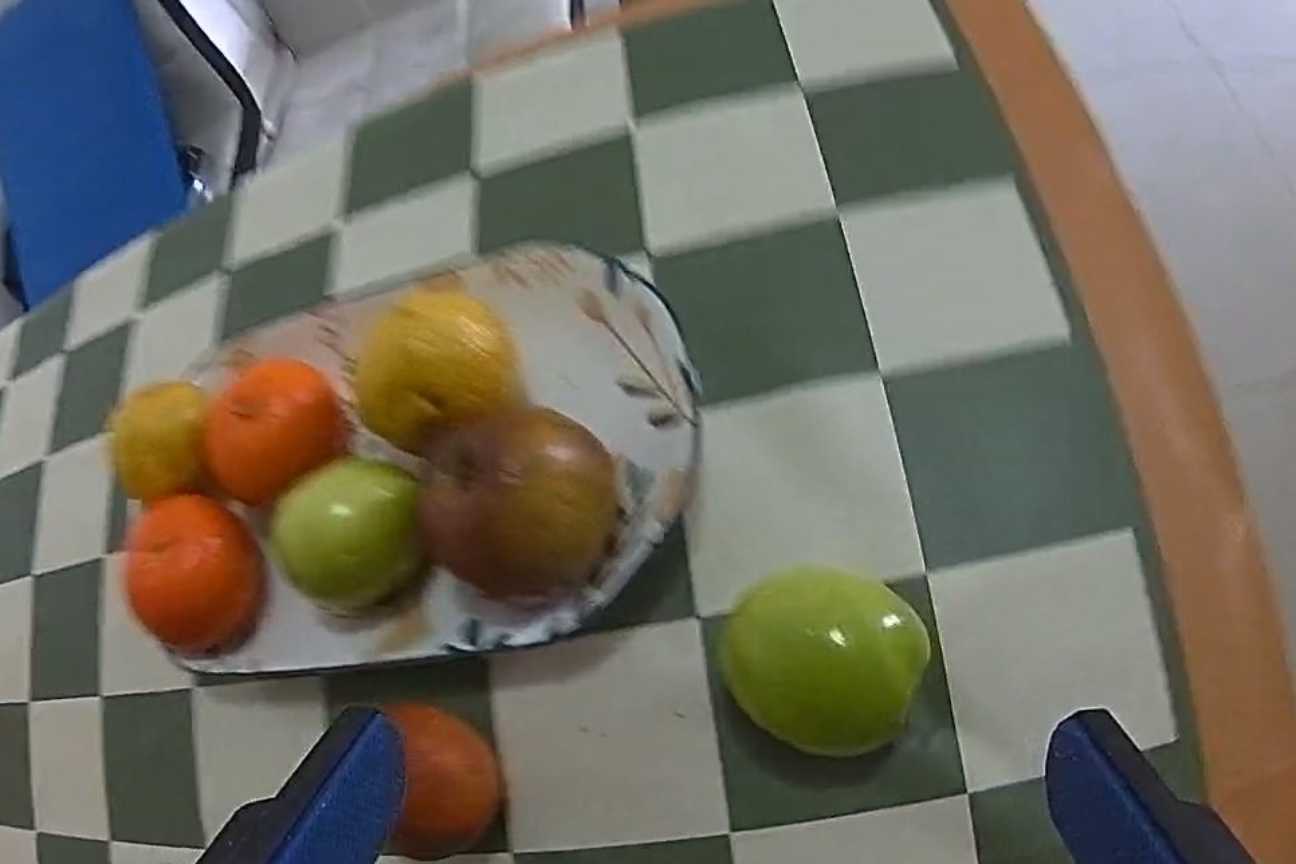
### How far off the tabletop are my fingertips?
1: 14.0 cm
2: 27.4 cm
1: 14.0 cm

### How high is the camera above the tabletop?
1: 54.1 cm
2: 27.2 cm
2: 27.2 cm

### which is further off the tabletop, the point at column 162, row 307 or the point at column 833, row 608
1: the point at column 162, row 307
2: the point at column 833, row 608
2: the point at column 833, row 608

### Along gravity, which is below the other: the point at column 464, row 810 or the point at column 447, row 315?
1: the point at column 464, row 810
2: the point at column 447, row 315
1: the point at column 464, row 810

